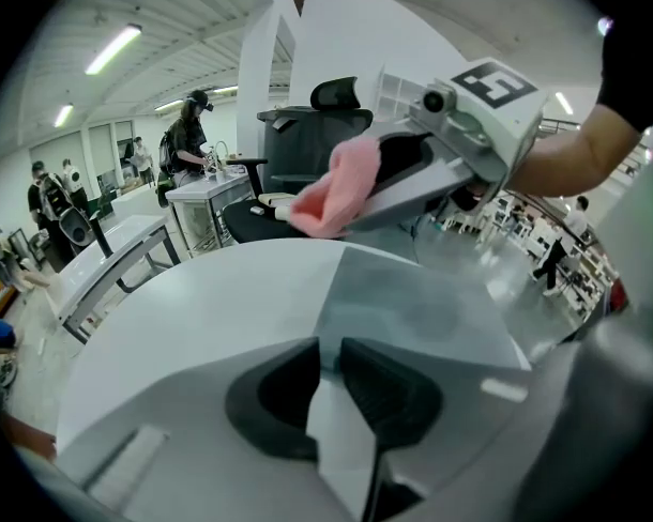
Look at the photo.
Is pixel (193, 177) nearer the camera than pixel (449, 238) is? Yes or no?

Yes

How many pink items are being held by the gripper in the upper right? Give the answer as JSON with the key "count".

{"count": 1}

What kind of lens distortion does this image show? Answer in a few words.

Strong fisheye distortion

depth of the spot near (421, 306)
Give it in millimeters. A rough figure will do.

153mm

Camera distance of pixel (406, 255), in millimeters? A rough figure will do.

1795mm

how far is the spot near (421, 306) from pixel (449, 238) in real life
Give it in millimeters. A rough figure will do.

3001mm

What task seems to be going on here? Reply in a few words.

Handling a cloth with hand-held grippers

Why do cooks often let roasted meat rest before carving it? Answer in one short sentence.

Resting helps the meat keep more of its juices when it is cut.

